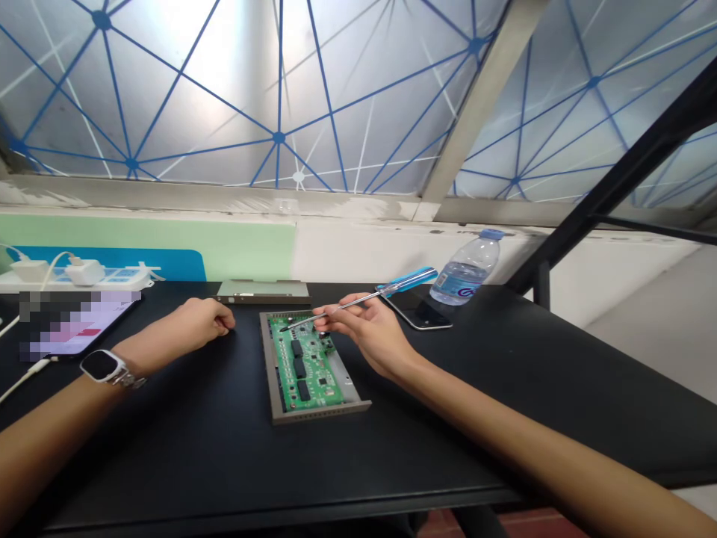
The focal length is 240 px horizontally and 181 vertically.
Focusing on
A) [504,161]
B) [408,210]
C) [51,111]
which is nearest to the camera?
[51,111]

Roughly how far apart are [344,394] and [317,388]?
32mm

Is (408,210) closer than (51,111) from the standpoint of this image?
No

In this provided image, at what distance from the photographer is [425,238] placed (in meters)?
0.556

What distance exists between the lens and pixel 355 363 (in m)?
0.329

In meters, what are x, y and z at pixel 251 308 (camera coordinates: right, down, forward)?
(-0.185, 0.091, 0.379)

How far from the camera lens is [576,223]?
59.5 cm

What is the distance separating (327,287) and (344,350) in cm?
21.6

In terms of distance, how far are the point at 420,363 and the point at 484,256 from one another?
1.006ft

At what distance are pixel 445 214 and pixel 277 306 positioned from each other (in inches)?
21.29

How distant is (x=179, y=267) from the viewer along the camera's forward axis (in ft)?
1.341

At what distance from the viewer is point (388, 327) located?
28.7cm

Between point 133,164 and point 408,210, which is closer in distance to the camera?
point 133,164

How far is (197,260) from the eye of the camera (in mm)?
412

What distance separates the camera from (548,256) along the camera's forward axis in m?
0.650

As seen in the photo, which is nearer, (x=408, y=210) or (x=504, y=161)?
(x=408, y=210)

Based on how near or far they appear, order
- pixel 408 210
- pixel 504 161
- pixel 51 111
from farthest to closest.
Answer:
1. pixel 504 161
2. pixel 408 210
3. pixel 51 111

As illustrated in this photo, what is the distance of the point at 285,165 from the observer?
0.424 m

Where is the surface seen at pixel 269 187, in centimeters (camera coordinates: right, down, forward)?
(-17.6, -21.8, 44.0)

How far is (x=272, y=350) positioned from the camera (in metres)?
0.282

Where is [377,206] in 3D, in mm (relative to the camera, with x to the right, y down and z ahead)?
(35, -179, 537)

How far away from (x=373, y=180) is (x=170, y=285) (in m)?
0.512

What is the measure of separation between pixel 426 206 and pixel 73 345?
697 millimetres
